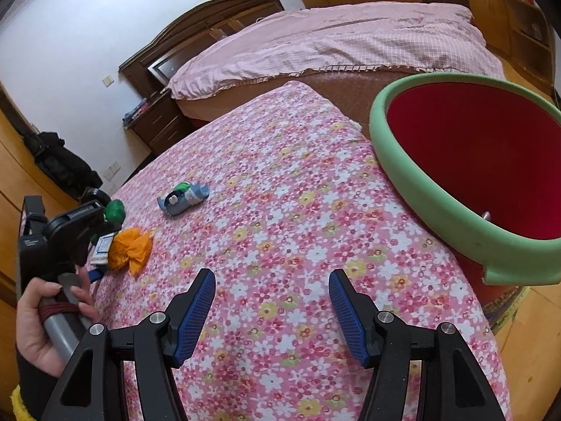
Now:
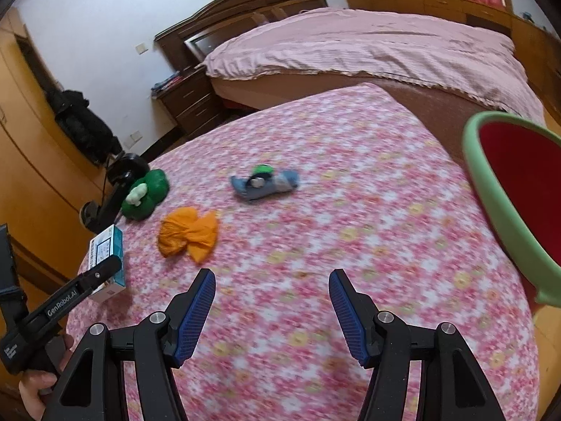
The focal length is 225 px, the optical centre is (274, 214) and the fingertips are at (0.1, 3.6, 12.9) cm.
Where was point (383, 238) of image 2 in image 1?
[269, 233]
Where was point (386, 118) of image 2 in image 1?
[297, 112]
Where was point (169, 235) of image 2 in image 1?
[115, 252]
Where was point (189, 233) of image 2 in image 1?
[129, 251]
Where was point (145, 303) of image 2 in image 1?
[106, 315]
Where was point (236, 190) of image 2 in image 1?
[162, 209]
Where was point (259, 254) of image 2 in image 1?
[175, 262]
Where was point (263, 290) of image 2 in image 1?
[175, 291]
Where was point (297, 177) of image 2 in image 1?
[208, 188]
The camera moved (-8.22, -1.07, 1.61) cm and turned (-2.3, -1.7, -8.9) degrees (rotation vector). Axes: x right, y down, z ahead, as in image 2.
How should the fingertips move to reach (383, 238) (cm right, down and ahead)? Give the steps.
Match in image 1: (269, 233)
Lens distortion: too large to triangulate
Depth ~ 15.5 cm
Right of the camera ~ 8.2 cm
Down from the camera ~ 1.8 cm
Offset = (right, down, depth) - fingertips = (8.2, 1.8, 15.5) - (0.1, 3.6, 12.9) = (8.1, -1.8, 2.6) cm
Would the fingertips close on that exact spot? no
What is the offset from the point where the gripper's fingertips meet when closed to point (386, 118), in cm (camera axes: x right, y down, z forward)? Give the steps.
Match in image 1: (297, 112)
Lens distortion: too large to triangulate
Depth ~ 23.5 cm
Right of the camera ~ 13.8 cm
Down from the camera ~ -11.9 cm
Offset = (right, down, depth) - fingertips = (13.8, -11.9, 23.5) - (0.1, 3.6, 12.9) = (13.7, -15.5, 10.6) cm
Would the fingertips close on that exact spot? no
